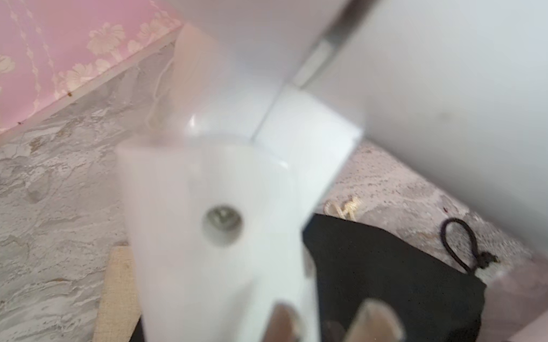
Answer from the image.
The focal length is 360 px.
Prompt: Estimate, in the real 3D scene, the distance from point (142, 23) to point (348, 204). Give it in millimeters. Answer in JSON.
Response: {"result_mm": 355}

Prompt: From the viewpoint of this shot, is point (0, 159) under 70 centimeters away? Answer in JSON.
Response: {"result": true}

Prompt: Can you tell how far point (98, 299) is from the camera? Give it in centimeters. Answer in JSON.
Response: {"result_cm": 32.2}

